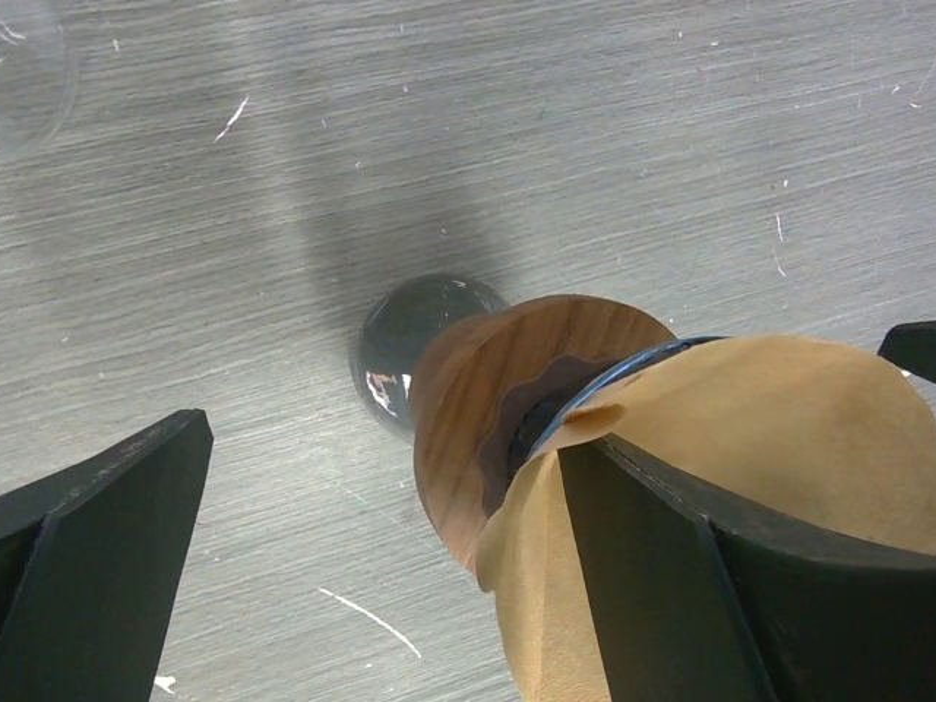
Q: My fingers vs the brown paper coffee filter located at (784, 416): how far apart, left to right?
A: 92 mm right
